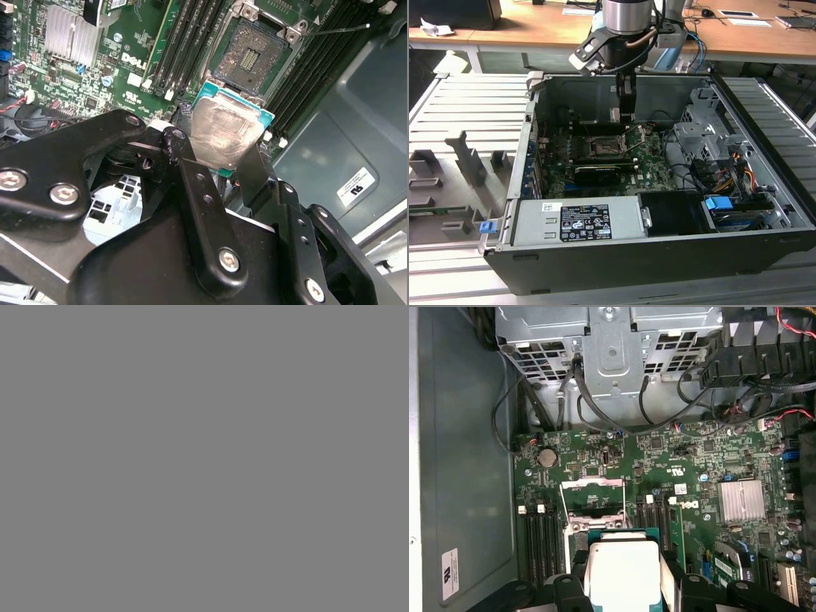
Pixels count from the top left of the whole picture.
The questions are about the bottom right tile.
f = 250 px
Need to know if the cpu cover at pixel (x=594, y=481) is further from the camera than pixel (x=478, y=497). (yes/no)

Yes

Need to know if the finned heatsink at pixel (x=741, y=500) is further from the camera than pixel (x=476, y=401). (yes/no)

Yes

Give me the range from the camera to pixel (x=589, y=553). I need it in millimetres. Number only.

153

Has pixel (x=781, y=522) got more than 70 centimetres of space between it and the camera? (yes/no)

No

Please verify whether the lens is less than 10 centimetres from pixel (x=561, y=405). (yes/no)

No

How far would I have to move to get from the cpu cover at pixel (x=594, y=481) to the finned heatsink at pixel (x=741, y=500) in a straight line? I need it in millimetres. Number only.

160

